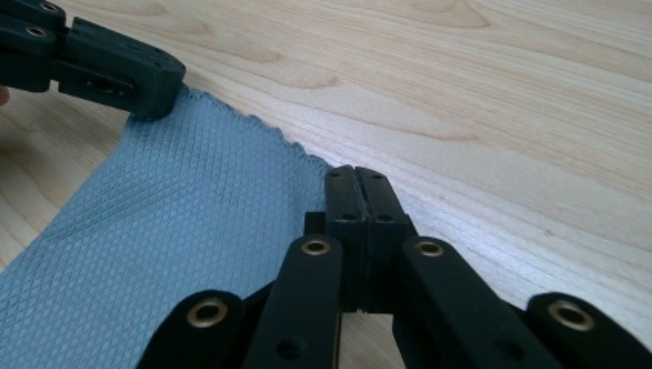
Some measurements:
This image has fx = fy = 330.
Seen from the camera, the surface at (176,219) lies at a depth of 11.7 cm.
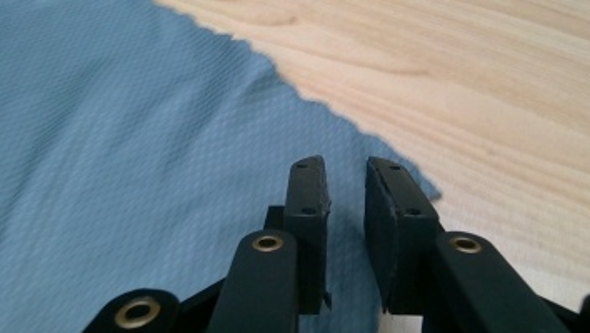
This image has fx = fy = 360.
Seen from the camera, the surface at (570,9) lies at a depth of 16.4 cm.
